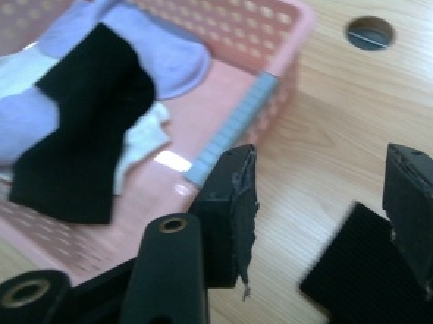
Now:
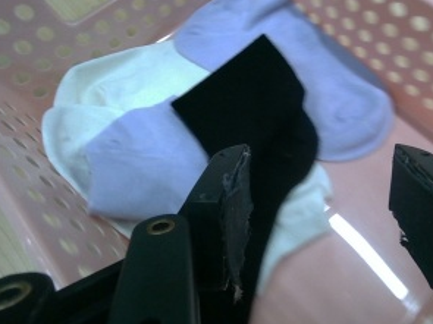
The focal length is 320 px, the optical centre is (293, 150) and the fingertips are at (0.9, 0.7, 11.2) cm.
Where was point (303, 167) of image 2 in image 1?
[143, 106]
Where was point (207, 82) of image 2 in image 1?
[60, 65]
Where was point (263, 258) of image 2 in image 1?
[116, 167]
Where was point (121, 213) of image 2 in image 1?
out of view
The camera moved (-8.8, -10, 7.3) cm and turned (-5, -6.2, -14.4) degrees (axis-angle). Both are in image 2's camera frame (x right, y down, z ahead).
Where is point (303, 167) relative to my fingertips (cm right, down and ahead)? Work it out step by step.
Match in image 1: (143, 106)
Lens distortion: small
With the camera's turn undone = (143, 106) rotated by (5, 6.2, 14.4) degrees = (199, 49)
Disparity in y = 49 - 167 = -118 px
Pixels from centre = 49 - 150 = -101 px
Depth = (focal length × move down - pixels from centre × move ahead) / disparity = (320 × (-10) - (-101) × 7.3) / (-118) = (-3200 - (-737.3)) / (-118) = -2462.7 / (-118) = 20.9 cm
Right of the camera = (x - centre x) × depth / focal length = (303 - 293) × 20.9 / 320 = 0.7 cm
Down from the camera = (y - centre y) × depth / focal length = (167 - 150) × 20.9 / 320 = 1.1 cm
From the fingertips = (right, down, depth) - fingertips = (0.7, 1.1, 20.9) - (0.9, 0.7, 11.2) = (-0.2, 0.4, 9.7) cm
Is that point where the fingertips would close? no
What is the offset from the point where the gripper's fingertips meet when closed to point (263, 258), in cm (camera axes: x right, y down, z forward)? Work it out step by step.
Match in image 1: (116, 167)
Lens distortion: small
With the camera's turn undone = (116, 167) rotated by (5, 6.2, 14.4) degrees = (162, 101)
Disparity in y = 101 - 258 = -157 px
Pixels from centre = 101 - 150 = -49 px
Depth = (focal length × move down - pixels from centre × move ahead) / disparity = (320 × (-10) - (-49) × 7.3) / (-157) = (-3200 - (-357.7)) / (-157) = -2842.3 / (-157) = 18.1 cm
Right of the camera = (x - centre x) × depth / focal length = (263 - 293) × 18.1 / 320 = -1.7 cm
Down from the camera = (y - centre y) × depth / focal length = (258 - 150) × 18.1 / 320 = 6.1 cm
From the fingertips = (right, down, depth) - fingertips = (-1.7, 6.1, 18.1) - (0.9, 0.7, 11.2) = (-2.6, 5.4, 6.9) cm
Is that point where the fingertips would close? no
